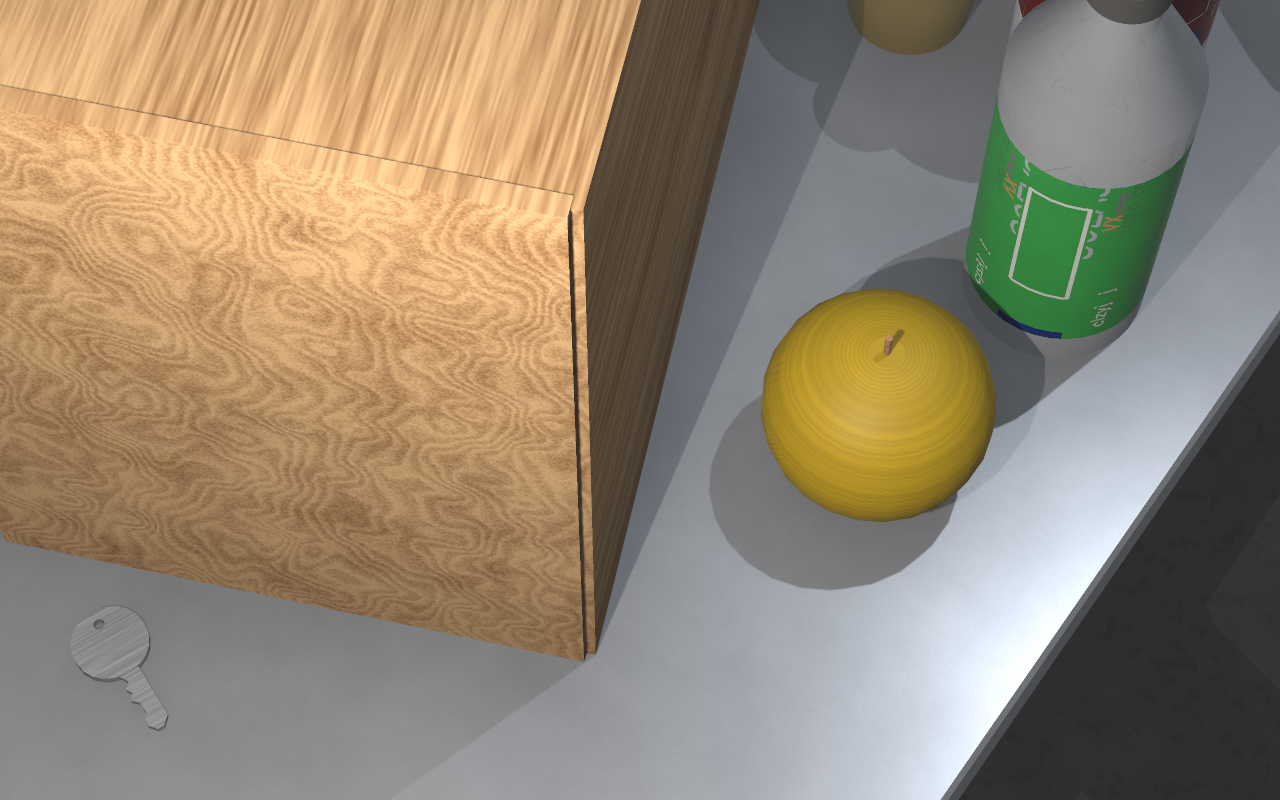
What's the as-the-crow-flies distance from the key at [118, 656] to the point at [512, 361]?

259 mm

How much distance lies between the point at [1094, 204] and the point at [91, 564], point to point?

381 mm

How far is the point at [109, 694] from where the picture was taken?

1008 mm

How far into the scene is the key at [118, 656], counting from the camera?

1012 mm

I'd like the distance from the camera to the point at [512, 361].

826 mm

Does the point at [35, 255] or the point at [1094, 204] sit farther from the camera?

The point at [1094, 204]

How far away does the point at [993, 390] sit from the point where this was shot?

1009 mm

